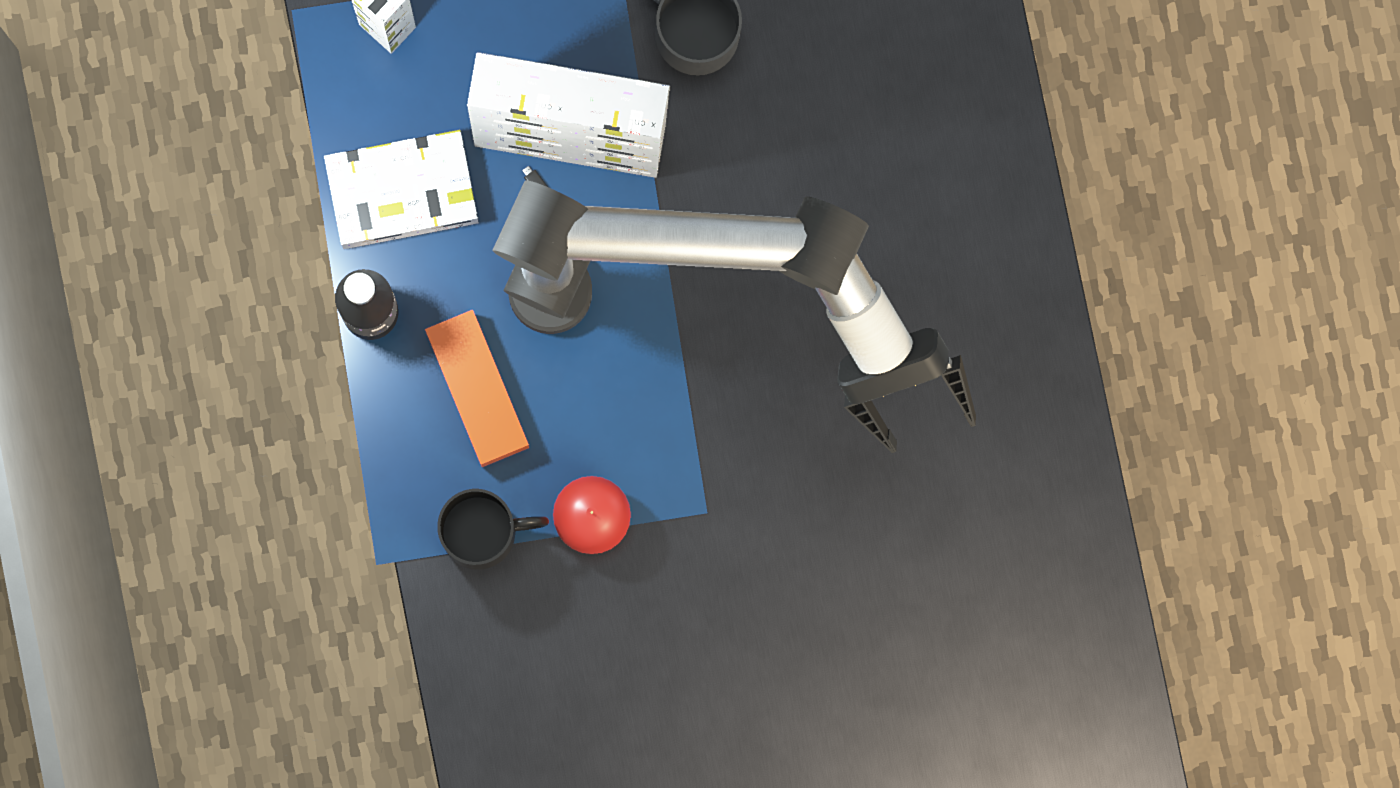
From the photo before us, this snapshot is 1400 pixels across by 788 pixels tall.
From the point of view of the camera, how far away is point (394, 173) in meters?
4.78

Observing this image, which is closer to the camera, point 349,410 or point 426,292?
point 426,292

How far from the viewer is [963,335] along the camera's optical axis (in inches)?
189.89

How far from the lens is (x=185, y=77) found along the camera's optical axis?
5539 mm

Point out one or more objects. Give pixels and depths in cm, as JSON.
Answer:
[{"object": "block", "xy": [477, 388], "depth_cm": 476.1}, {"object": "box", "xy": [401, 189], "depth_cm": 477.6}]

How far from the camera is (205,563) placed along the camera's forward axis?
5488 mm

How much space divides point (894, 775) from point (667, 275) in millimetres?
584

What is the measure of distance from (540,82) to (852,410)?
458 millimetres

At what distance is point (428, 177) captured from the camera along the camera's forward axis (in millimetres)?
4778

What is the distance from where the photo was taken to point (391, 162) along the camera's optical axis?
188.11 inches

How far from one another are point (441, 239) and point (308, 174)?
752 millimetres

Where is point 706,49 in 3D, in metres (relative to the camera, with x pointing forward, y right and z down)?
(4.839, 0.007, -0.369)

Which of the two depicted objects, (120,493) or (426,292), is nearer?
(426,292)

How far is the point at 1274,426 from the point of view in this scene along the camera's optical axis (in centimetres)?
553.4

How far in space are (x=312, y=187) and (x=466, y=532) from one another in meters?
0.88

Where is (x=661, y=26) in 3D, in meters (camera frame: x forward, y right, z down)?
(4.840, -0.041, -0.394)

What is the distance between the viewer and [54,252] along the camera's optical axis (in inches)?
215.82
